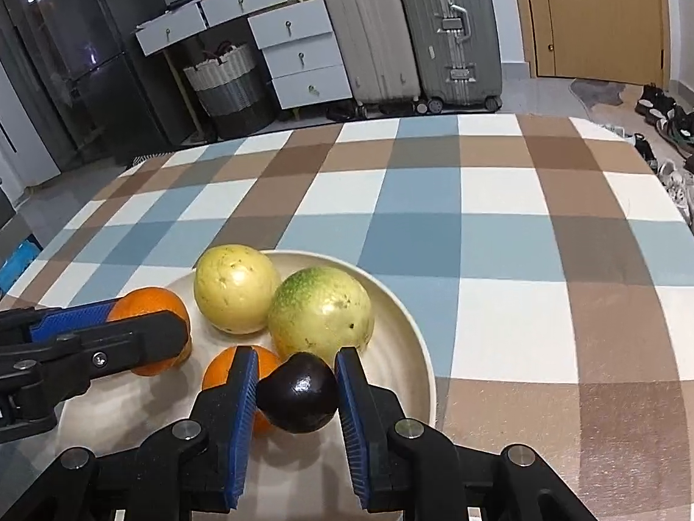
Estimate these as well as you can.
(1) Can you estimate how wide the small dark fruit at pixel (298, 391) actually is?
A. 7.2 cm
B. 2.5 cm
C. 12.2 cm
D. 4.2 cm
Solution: B. 2.5 cm
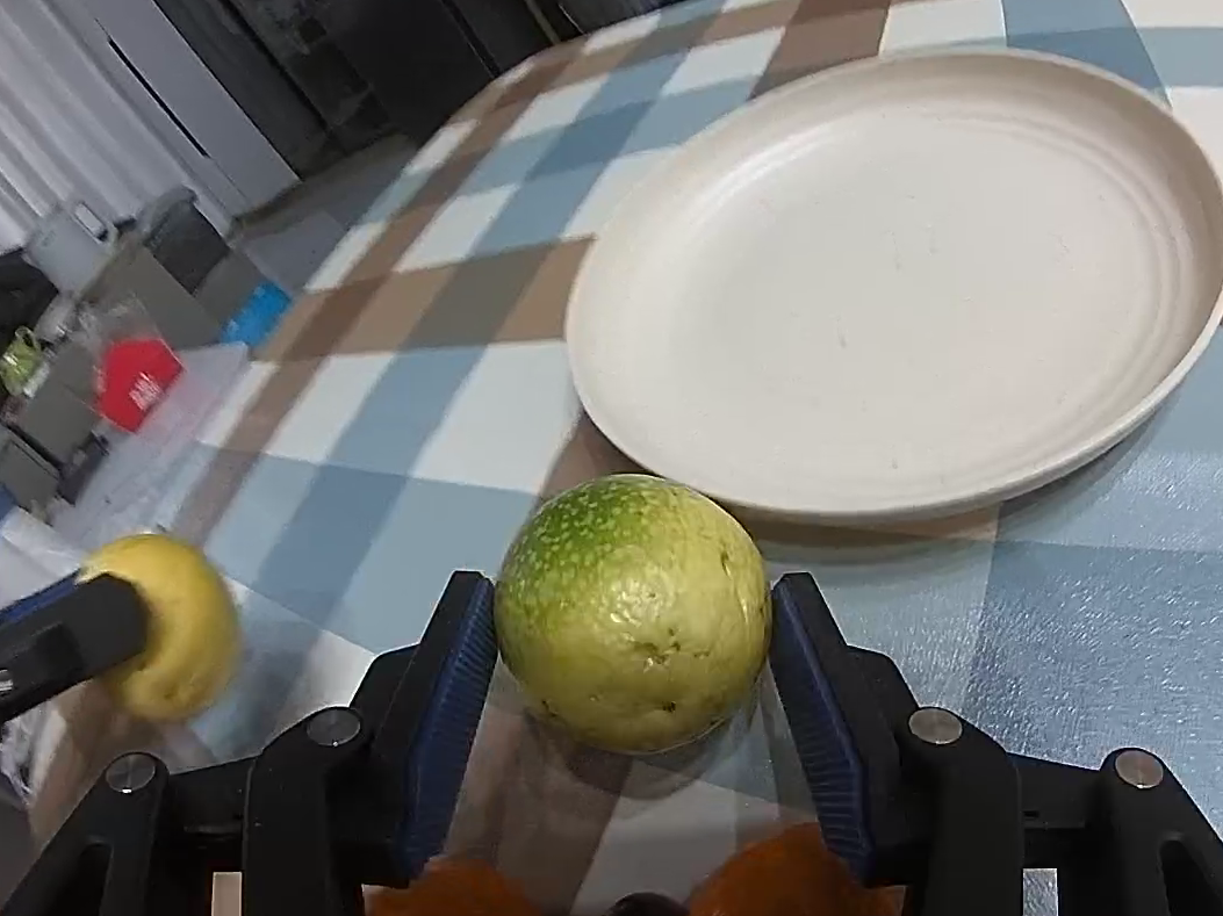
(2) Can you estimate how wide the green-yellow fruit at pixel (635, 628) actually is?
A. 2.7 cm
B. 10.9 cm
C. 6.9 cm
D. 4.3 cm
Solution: D. 4.3 cm
